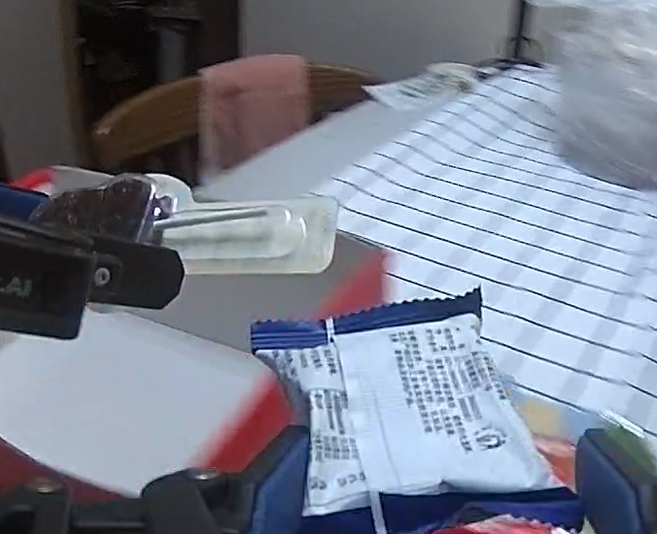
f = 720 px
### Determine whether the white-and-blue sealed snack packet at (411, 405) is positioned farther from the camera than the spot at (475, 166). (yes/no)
No

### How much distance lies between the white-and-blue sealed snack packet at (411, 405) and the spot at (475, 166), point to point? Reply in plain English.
66.1cm

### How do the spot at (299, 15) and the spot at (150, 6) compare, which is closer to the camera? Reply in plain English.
It's the spot at (299, 15).

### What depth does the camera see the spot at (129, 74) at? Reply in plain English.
Roughly 354.5cm.

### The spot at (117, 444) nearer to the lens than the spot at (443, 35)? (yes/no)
Yes

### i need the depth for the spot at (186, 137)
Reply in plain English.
About 99.0cm from the camera.

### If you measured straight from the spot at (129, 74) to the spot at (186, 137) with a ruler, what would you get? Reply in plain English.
About 280.6cm.

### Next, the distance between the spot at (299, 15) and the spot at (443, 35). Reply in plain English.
I get 30.7cm.

